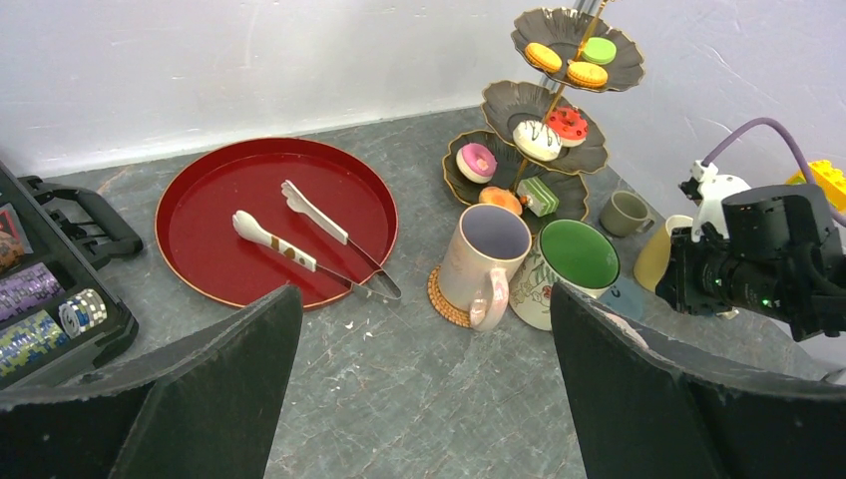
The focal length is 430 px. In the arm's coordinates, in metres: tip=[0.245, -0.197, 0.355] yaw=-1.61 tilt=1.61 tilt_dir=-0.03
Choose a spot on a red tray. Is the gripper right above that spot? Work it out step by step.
Red tray: pixel (230, 268)
Where the gripper would land: below the image
Offset right in the image ≈ -0.172 m
Offset up in the image ≈ 0.239 m
Image right, in the arm's axes = (cos(yaw), sin(yaw)) = (cos(-1.61), sin(-1.61)) = (-0.039, -0.999)
Image up, in the arm's axes = (-sin(yaw), cos(yaw)) = (0.999, -0.039)
Move = offset right × image right + offset up × image up = -0.172 × (-0.039, -0.999) + 0.239 × (0.999, -0.039) = (0.245, 0.163) m
Goal = tip + move = (0.245, -0.197) + (0.245, 0.163) = (0.490, -0.034) m
Distance to move = √(0.245² + 0.163²) = 0.294 m
Lined up (within 0.02 m)? 0.294 ≥ 0.02, so no
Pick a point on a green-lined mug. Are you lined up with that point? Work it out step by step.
Green-lined mug: pixel (574, 258)
Where the gripper would land: below the image
Offset right in the image ≈ 0.233 m
Offset up in the image ≈ 0.243 m
Image right, in the arm's axes = (cos(yaw), sin(yaw)) = (cos(-1.61), sin(-1.61)) = (-0.039, -0.999)
Image up, in the arm's axes = (-sin(yaw), cos(yaw)) = (0.999, -0.039)
Move = offset right × image right + offset up × image up = 0.233 × (-0.039, -0.999) + 0.243 × (0.999, -0.039) = (0.234, -0.242) m
Goal = tip + move = (0.245, -0.197) + (0.234, -0.242) = (0.479, -0.439) m
Distance to move = √(0.234² + (-0.242)²) = 0.337 m
Lined up (within 0.02 m)? 0.337 ≥ 0.02, so no
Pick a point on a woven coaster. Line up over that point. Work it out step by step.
Woven coaster: pixel (456, 316)
Where the gripper would land: below the image
Offset right in the image ≈ 0.109 m
Offset up in the image ≈ 0.206 m
Image right, in the arm's axes = (cos(yaw), sin(yaw)) = (cos(-1.61), sin(-1.61)) = (-0.039, -0.999)
Image up, in the arm's axes = (-sin(yaw), cos(yaw)) = (0.999, -0.039)
Move = offset right × image right + offset up × image up = 0.109 × (-0.039, -0.999) + 0.206 × (0.999, -0.039) = (0.202, -0.117) m
Goal = tip + move = (0.245, -0.197) + (0.202, -0.117) = (0.447, -0.314) m
Distance to move = √(0.202² + (-0.117)²) = 0.233 m
Lined up already (within 0.02 m)? 0.233 ≥ 0.02, so no
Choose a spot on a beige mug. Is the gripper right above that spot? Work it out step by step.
Beige mug: pixel (492, 237)
Where the gripper would land: below the image
Offset right in the image ≈ 0.134 m
Offset up in the image ≈ 0.265 m
Image right, in the arm's axes = (cos(yaw), sin(yaw)) = (cos(-1.61), sin(-1.61)) = (-0.039, -0.999)
Image up, in the arm's axes = (-sin(yaw), cos(yaw)) = (0.999, -0.039)
Move = offset right × image right + offset up × image up = 0.134 × (-0.039, -0.999) + 0.265 × (0.999, -0.039) = (0.260, -0.144) m
Goal = tip + move = (0.245, -0.197) + (0.260, -0.144) = (0.505, -0.341) m
Distance to move = √(0.260² + (-0.144)²) = 0.297 m
Lined up (within 0.02 m)? 0.297 ≥ 0.02, so no
